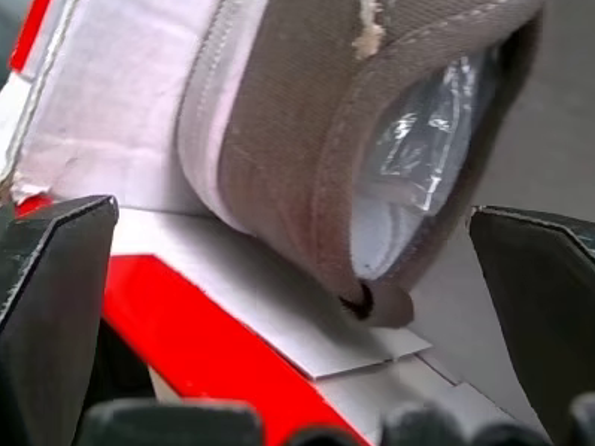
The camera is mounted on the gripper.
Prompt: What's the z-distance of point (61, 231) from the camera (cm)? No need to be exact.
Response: 8 centimetres

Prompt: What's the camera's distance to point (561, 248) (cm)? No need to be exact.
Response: 8 centimetres

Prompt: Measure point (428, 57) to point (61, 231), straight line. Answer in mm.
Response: 80 millimetres

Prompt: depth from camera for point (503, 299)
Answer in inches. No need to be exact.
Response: 4 inches

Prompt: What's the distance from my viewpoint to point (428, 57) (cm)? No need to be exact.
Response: 12 centimetres

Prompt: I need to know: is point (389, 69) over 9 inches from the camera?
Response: no

